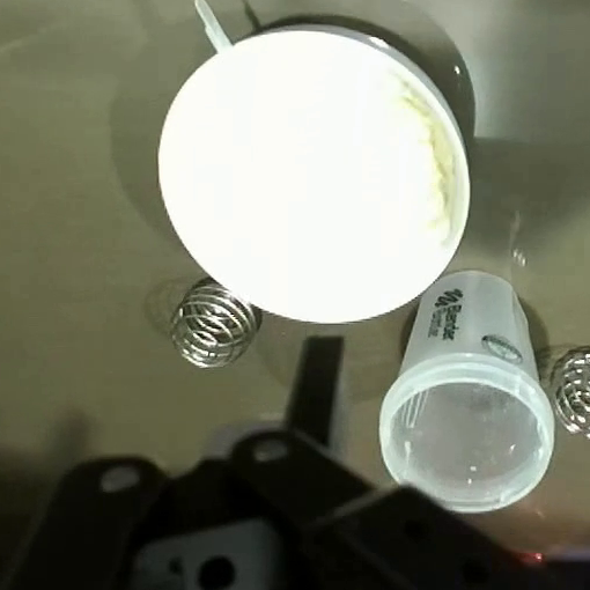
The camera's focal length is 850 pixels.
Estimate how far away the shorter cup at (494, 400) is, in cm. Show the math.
Physical size ≈ 8.3 cm
Edge pixels: (401, 366), (556, 423)
Apparent size = √((556 - 401)² + (423 - 366)²) = 165 px
Distance from the camera = focal length · physical size / apparent size = 850 · 8.3 / 165 = 42.8 cm
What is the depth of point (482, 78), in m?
0.480
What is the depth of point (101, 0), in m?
0.477
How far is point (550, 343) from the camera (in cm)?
55.9
